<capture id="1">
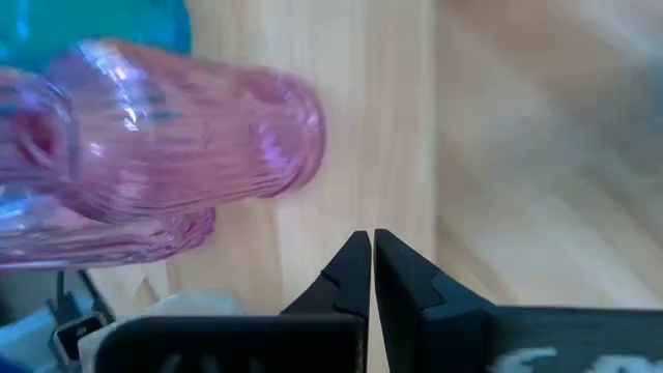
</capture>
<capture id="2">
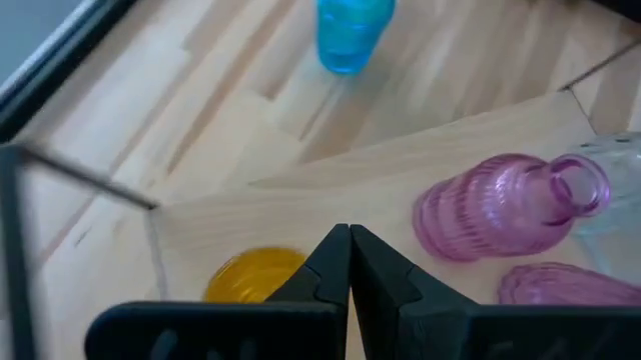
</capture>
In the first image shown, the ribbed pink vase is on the left.
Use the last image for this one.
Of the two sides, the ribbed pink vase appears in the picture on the right.
